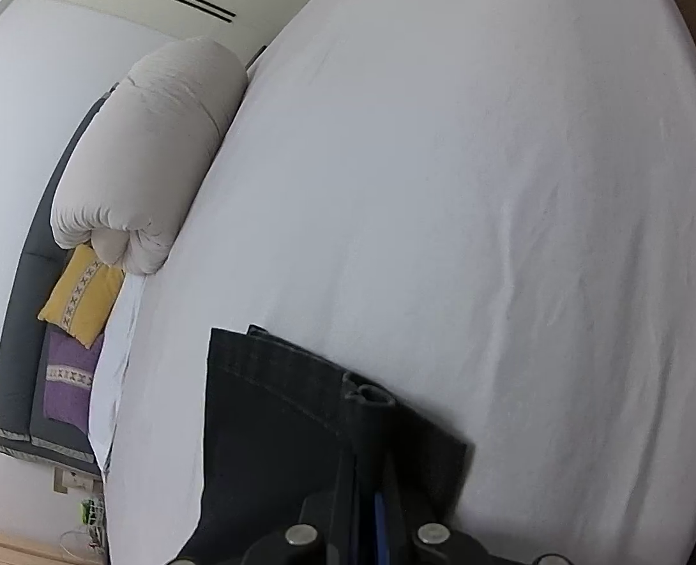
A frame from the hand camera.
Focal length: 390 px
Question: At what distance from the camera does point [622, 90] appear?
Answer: 4.5 inches

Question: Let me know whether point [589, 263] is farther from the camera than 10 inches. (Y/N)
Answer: N

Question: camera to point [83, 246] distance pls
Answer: 65.0 inches

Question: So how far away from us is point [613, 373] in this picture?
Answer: 3.5 inches

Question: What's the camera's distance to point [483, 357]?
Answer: 5.0 inches

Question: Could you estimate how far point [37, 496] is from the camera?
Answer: 59.2 inches

